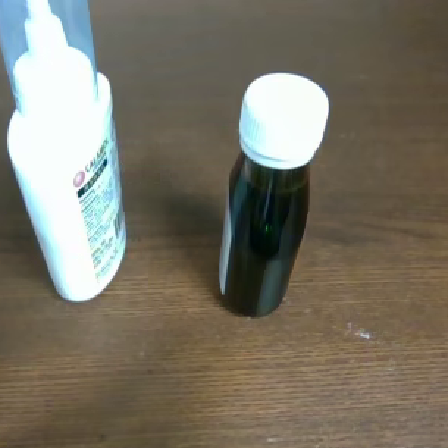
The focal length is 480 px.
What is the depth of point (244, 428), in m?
0.206
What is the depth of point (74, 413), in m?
0.206
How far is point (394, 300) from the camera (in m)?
0.251
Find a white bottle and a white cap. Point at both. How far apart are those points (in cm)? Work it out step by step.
White bottle: at (65, 190), depth ≈ 17.8 cm
White cap: at (284, 121), depth ≈ 16.1 cm
Gap across the image ≈ 8.2 cm
Depth gap = 17.8 − 16.1 = 1.7 cm
Total distance = √(gap across the image² + depth gap²) = √(8.2² + 1.7²) = 8.4 cm
